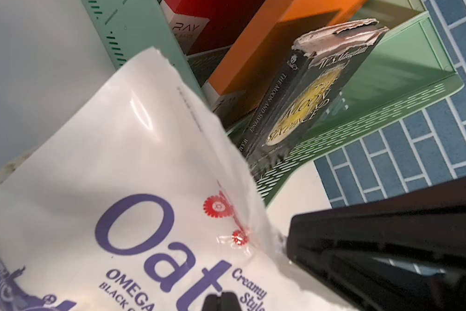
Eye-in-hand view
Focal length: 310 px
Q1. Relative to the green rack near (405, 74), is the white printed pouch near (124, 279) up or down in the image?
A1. down

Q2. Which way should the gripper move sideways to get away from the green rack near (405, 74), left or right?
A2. left

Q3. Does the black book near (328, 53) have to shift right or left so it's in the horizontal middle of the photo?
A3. left

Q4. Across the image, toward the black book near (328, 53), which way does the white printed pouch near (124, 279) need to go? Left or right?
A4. right

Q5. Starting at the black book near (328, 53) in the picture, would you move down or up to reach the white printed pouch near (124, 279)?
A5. down

